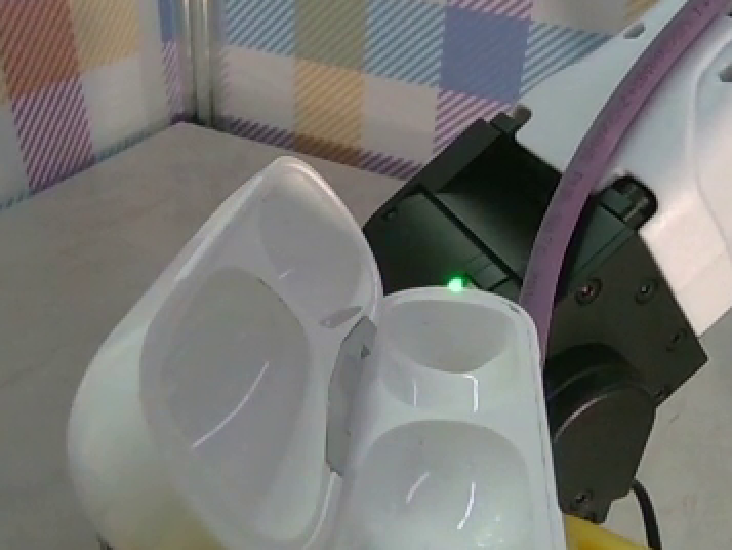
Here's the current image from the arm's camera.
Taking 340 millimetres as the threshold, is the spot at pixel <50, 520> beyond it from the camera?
yes
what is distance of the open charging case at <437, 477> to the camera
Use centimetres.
approximately 7.0 centimetres
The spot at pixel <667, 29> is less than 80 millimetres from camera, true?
no
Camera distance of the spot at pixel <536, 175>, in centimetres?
approximately 19.1 centimetres
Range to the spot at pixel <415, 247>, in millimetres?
approximately 201 millimetres
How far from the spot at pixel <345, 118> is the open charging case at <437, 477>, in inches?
approximately 34.2 inches
